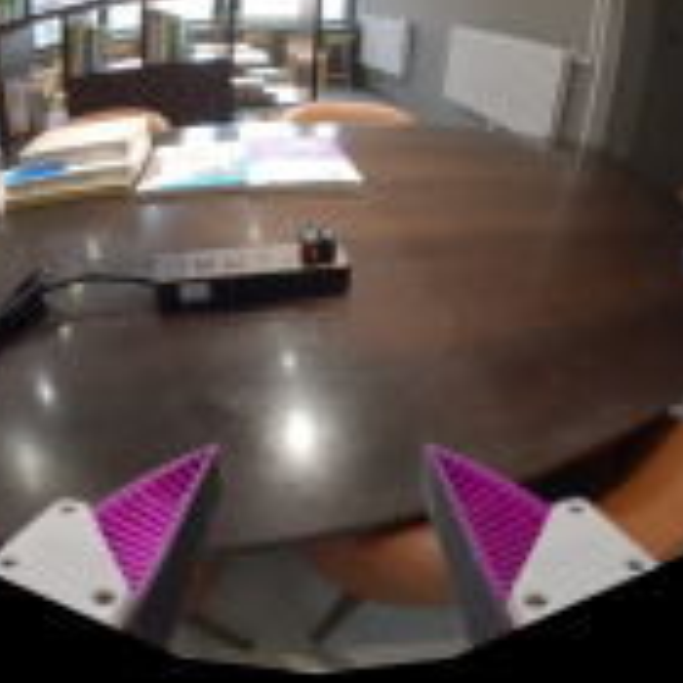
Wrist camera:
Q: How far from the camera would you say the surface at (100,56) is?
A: 1.38 meters
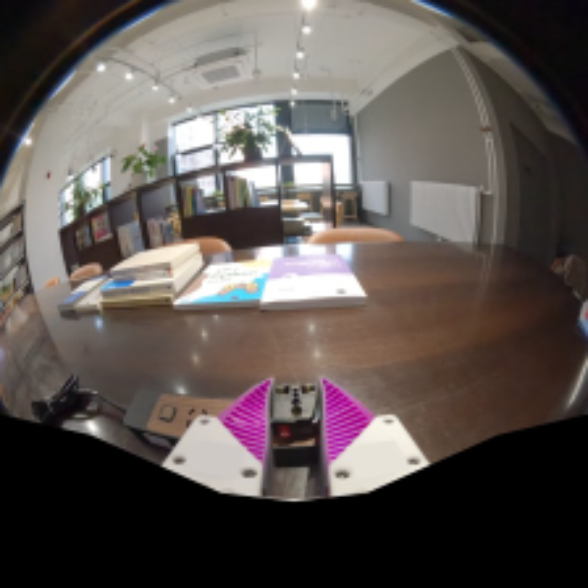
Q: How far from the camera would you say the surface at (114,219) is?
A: 1.59 meters
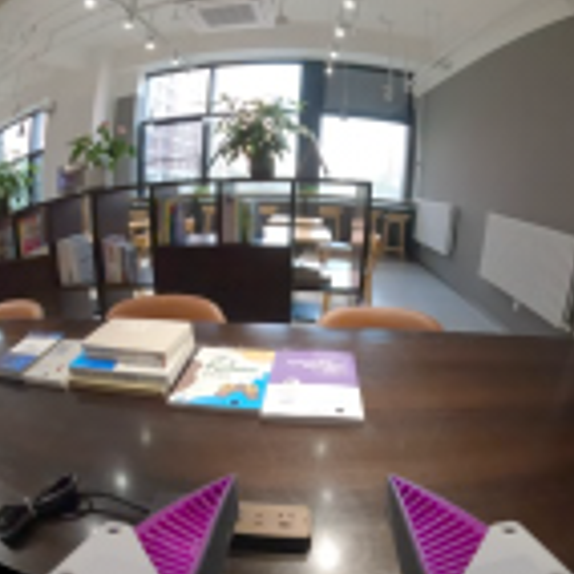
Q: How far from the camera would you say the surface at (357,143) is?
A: 5.95 meters
